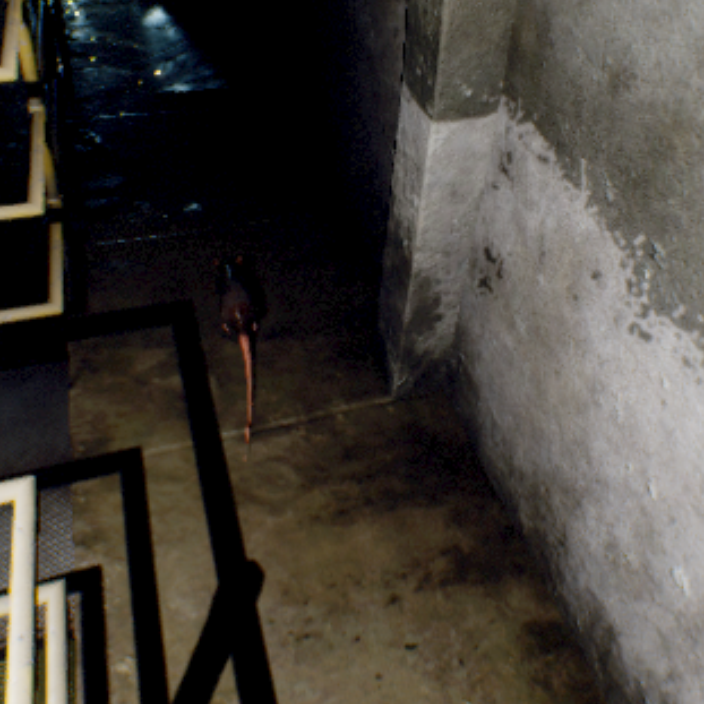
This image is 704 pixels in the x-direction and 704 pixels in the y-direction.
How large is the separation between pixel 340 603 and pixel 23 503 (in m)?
1.06

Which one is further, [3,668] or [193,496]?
[3,668]

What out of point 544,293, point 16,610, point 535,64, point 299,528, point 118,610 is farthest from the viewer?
point 299,528

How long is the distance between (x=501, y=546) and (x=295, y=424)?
2.82 feet

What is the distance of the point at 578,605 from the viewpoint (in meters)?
2.33

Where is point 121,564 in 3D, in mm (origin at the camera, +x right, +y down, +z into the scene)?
(-702, 621, 2476)

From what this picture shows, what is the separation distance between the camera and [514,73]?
195cm

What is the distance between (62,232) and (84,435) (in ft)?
3.03

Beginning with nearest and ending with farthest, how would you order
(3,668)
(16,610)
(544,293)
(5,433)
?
(16,610)
(544,293)
(5,433)
(3,668)

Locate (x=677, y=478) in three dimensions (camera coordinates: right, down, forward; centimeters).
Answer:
(76, 28, 172)

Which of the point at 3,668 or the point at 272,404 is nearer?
the point at 272,404

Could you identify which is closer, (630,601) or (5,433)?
(630,601)

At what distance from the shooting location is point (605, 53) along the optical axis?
1.54 metres

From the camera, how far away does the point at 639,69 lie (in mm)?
1450

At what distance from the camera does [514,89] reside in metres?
1.97

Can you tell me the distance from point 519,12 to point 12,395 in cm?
229

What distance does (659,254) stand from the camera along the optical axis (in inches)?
61.8

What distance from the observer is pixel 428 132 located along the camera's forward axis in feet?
6.89

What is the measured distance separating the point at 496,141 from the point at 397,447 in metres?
1.23

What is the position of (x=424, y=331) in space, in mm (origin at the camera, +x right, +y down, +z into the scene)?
(278, -96, 2745)

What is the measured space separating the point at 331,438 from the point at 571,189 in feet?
4.60

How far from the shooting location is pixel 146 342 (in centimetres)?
310

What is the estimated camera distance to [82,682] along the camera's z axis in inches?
88.7
